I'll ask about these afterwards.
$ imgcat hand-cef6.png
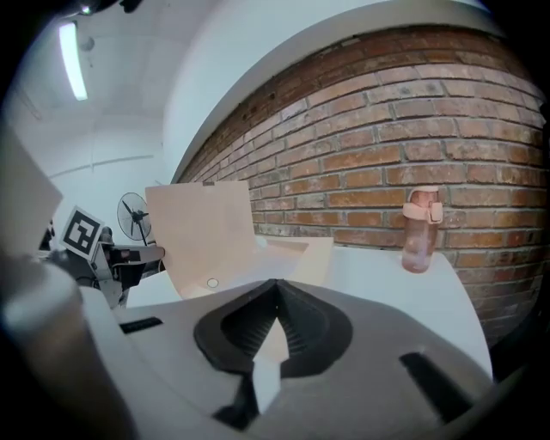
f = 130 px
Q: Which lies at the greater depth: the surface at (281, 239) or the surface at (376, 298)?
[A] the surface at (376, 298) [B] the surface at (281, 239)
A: [B] the surface at (281, 239)
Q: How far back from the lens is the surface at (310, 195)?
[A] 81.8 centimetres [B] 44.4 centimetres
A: [B] 44.4 centimetres
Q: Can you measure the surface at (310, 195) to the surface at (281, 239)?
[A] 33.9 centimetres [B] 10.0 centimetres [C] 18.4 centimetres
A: [C] 18.4 centimetres
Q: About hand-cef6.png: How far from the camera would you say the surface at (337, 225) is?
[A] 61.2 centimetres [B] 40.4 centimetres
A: [B] 40.4 centimetres
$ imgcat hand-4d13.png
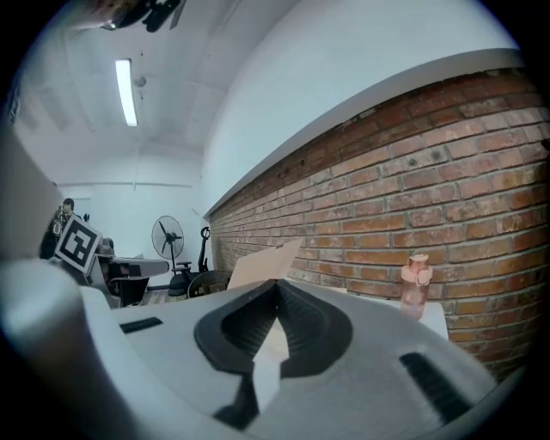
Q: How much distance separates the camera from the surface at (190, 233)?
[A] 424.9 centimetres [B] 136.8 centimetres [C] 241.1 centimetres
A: [C] 241.1 centimetres
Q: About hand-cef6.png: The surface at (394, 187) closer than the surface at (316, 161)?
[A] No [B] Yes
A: [B] Yes
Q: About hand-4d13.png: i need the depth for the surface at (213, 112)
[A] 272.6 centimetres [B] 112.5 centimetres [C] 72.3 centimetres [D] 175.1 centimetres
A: [D] 175.1 centimetres
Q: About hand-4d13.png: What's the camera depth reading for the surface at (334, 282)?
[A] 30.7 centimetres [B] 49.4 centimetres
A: [B] 49.4 centimetres
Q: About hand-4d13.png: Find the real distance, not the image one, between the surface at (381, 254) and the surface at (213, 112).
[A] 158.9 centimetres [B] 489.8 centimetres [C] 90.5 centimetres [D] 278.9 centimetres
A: [D] 278.9 centimetres
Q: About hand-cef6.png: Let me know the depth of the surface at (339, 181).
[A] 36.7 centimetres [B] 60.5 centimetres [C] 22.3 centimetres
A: [A] 36.7 centimetres
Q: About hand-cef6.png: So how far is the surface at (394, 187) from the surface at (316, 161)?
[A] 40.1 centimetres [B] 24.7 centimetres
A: [B] 24.7 centimetres
